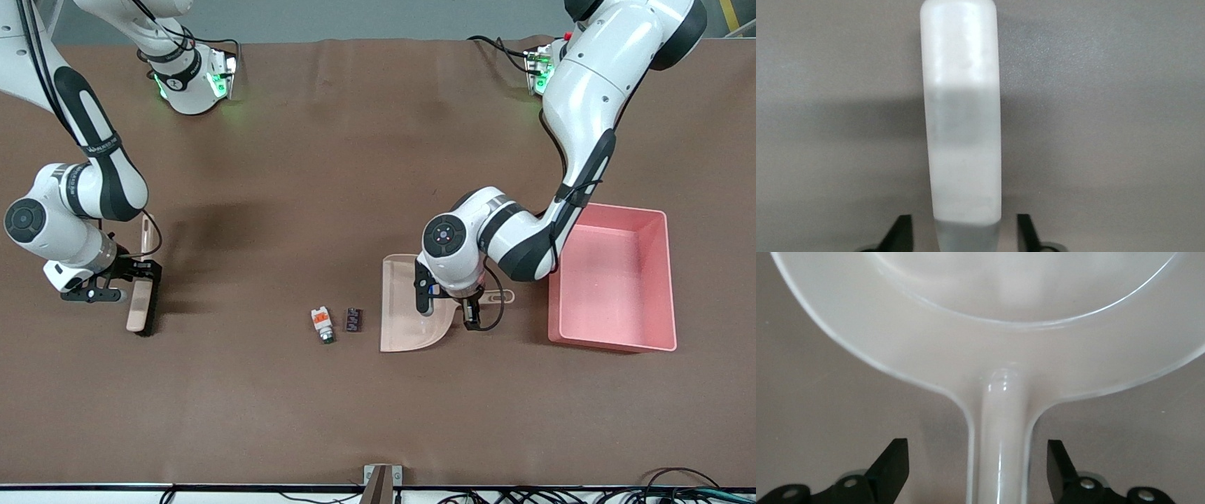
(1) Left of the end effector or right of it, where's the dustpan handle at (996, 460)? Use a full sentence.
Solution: With respect to the fingers, the dustpan handle at (996, 460) is located on the right.
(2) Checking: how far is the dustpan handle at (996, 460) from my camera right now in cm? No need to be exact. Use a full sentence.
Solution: The dustpan handle at (996, 460) sits 13 centimetres from the camera.
